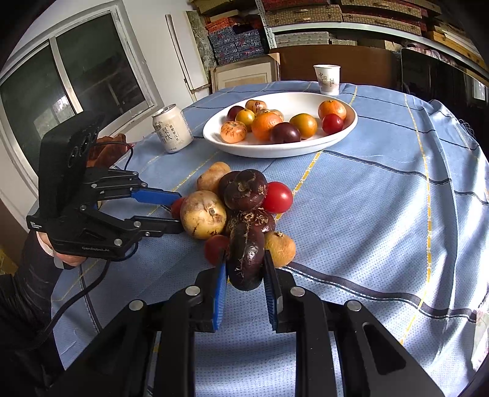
Query: Suppose a sound pulse were emitted from the camera. Which would it hit sooner, the dark brown fruit at (284,132) or the dark purple fruit at (247,242)?
Result: the dark purple fruit
Query: Reading the image from its top edge downward, does the dark brown fruit at (284,132) come after the red tomato at (279,199)?
Result: no
Query: Suppose a depth sensor read the dark purple fruit at (247,242) as exactly as far away as the dark brown fruit at (284,132), and the reading for the dark brown fruit at (284,132) was accurate. Was the reading for the dark purple fruit at (247,242) too low or too high?
Result: too high
